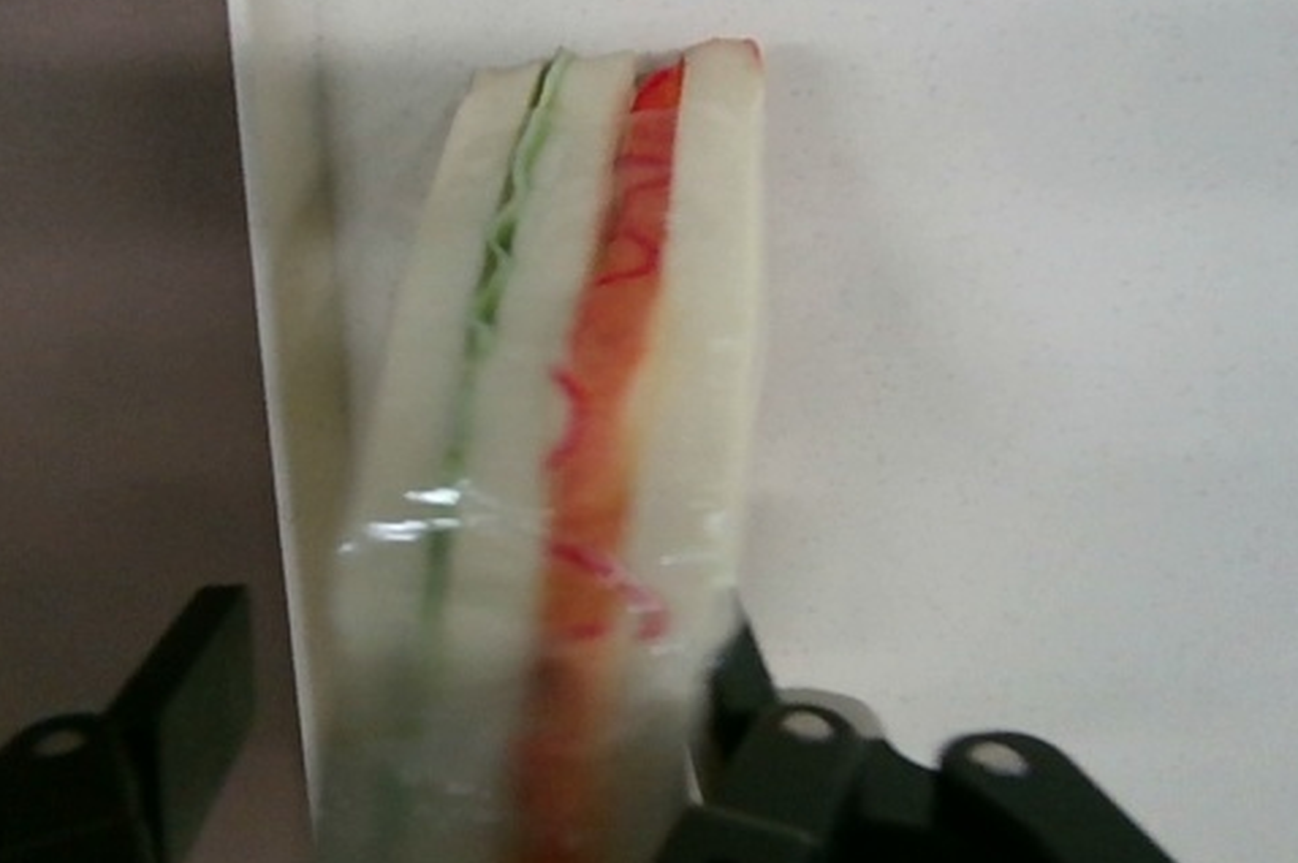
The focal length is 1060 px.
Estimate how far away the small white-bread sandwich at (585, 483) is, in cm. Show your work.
Physical size ≈ 4.9 cm
Opposite edges: (360, 460), (741, 500)
Size in the image = √((741 - 360)² + (500 - 460)²) = 383 px
Depth = focal length × physical size / size in the image = 1060 × 4.9 / 383 = 13.6 cm
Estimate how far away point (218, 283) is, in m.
0.19
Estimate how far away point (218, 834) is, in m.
0.23
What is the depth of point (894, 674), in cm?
20.6
